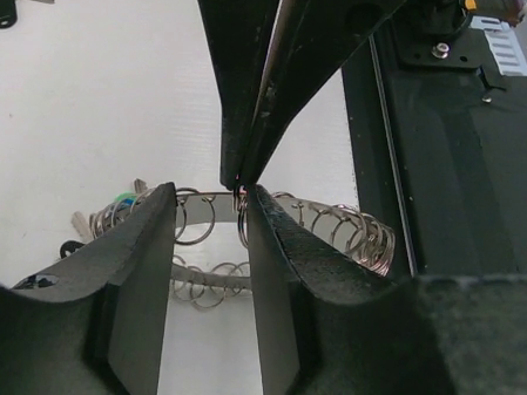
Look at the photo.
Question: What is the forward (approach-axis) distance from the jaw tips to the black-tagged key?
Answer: 0.257 m

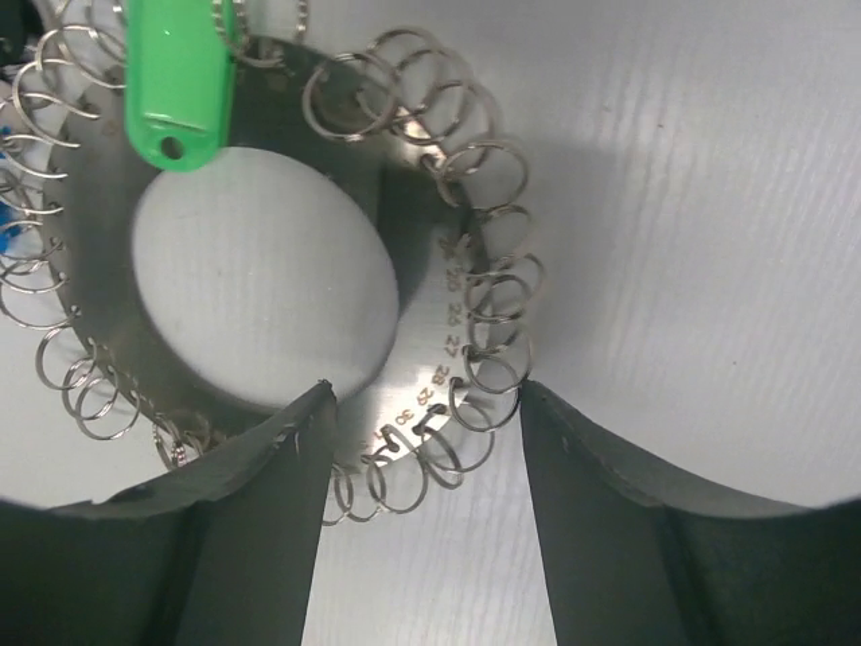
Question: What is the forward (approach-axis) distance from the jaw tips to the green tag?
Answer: 0.045 m

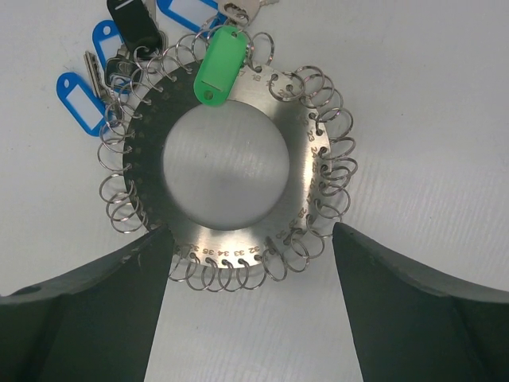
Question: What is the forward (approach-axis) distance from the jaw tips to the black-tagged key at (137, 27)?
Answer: 0.128 m

